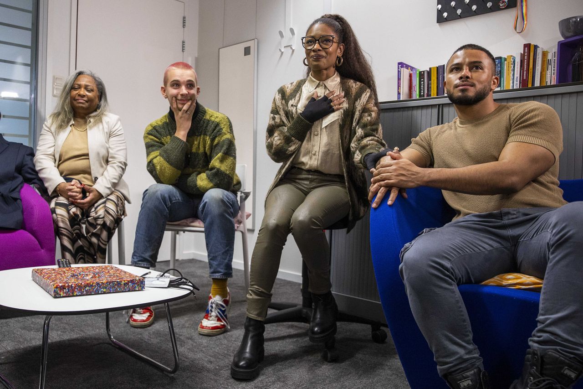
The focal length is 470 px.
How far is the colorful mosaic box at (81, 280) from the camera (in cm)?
132.8
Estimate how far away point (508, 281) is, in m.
1.163
